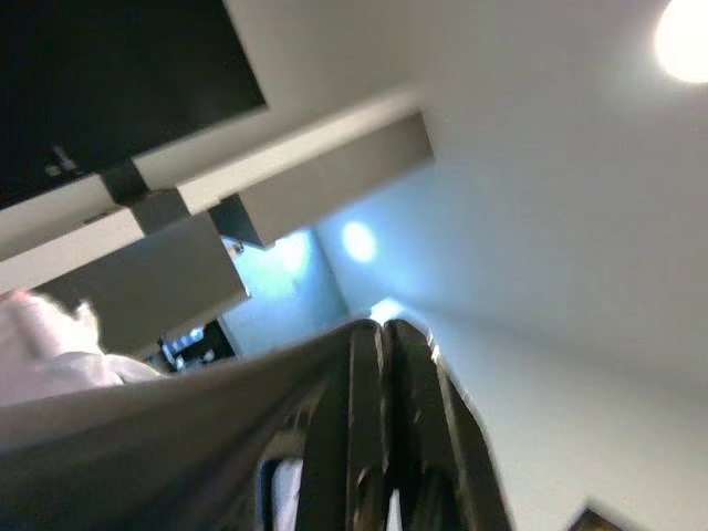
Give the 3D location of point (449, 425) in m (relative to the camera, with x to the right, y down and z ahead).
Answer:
(0.014, 0.026, 0.072)

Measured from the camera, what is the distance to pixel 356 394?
79 mm

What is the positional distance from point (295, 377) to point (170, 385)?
0.129ft

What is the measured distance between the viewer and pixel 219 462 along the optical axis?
103mm

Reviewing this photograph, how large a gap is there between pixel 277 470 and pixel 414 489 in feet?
0.106

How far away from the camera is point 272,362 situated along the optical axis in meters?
0.107

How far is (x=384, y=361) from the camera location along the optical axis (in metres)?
0.088

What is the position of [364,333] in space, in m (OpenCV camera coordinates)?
(0.001, 0.014, 0.091)

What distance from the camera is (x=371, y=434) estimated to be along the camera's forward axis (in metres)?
0.072

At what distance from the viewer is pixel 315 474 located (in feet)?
0.216

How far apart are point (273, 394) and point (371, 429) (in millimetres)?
37

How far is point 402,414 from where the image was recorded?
3.16 inches

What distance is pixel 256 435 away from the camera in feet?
0.334

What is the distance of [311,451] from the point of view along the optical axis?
69 millimetres

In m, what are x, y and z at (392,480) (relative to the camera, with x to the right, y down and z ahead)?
(0.005, 0.035, 0.074)

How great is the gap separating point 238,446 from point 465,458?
5.7cm

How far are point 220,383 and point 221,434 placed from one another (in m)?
0.012

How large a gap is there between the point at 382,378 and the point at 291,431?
27 mm
